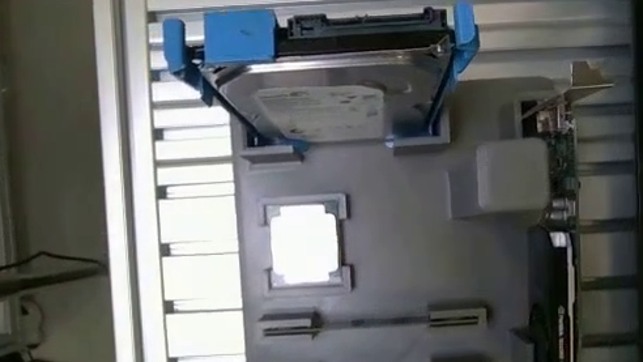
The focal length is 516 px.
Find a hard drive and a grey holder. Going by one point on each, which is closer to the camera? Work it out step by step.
Hard drive: pixel (330, 100), depth ≈ 24.0 cm
Grey holder: pixel (396, 263), depth ≈ 34.3 cm
Compare the depths: 24.0 < 34.3
Closer to the camera: hard drive
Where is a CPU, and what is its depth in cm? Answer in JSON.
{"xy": [305, 244], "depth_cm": 33.1}
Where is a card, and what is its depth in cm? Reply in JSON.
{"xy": [557, 313], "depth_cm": 27.3}
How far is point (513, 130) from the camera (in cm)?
31.1
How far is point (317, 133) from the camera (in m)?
0.309
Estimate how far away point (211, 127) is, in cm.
35.3
